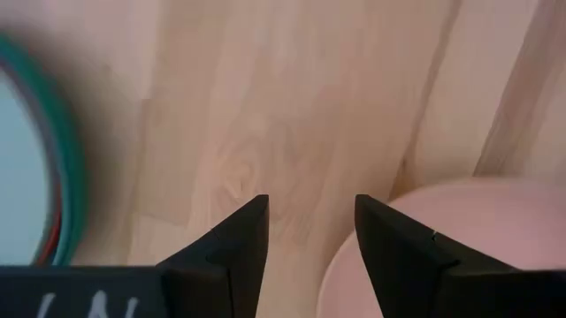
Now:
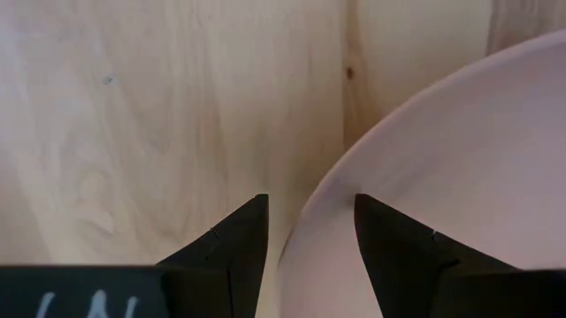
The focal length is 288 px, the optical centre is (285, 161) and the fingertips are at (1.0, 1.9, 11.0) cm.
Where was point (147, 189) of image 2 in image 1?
[271, 182]
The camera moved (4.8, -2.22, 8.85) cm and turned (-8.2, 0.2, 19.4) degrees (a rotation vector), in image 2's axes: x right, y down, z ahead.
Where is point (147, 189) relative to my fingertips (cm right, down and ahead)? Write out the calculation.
In image 1: (271, 182)
Lens distortion: small
Without the rotation = (271, 182) rotated by (8.2, -0.2, -19.4) degrees = (271, 145)
Disparity in x = 271 - 147 = 124 px
Pixels from centre = 271 - 285 = -14 px
Depth = (focal length * move right - pixels from centre * move ahead) / disparity = (288 * 4.8 - (-14) * 8.85) / 124 = (1382.4 - (-123.9)) / 124 = 1506.3 / 124 = 12.1 cm
Right of the camera = (x - centre x) * depth / focal length = (147 - 285) * 12.1 / 288 = -5.8 cm
Down from the camera = (y - centre y) * depth / focal length = (189 - 161) * 12.1 / 288 = 1.2 cm
Offset = (right, down, depth) - fingertips = (-5.8, 1.2, 12.1) - (1.0, 1.9, 11.0) = (-6.8, -0.7, 1.1) cm
Between the fingers? no
